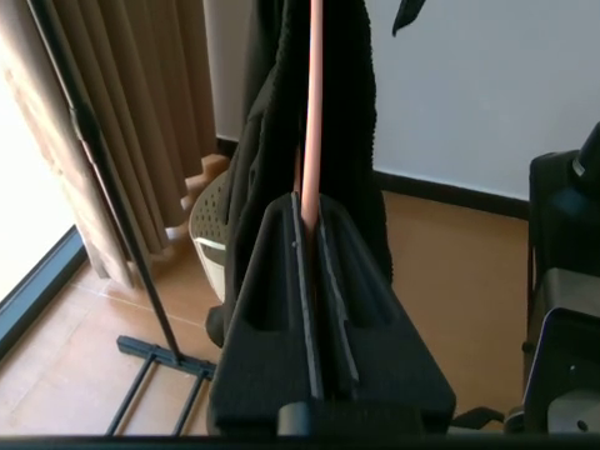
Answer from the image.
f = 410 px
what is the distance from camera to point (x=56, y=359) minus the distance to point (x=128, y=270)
Approximately -0.18m.
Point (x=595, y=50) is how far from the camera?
Around 1.15m.
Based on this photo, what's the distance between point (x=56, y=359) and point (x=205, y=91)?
That's roughly 1.04m.
